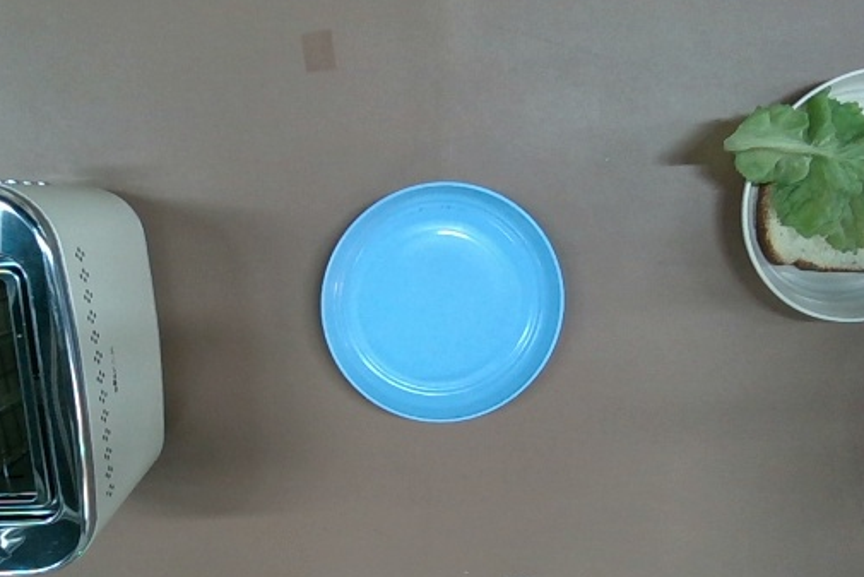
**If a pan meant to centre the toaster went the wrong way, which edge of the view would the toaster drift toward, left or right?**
Left.

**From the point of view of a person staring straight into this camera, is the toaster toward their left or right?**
Right.

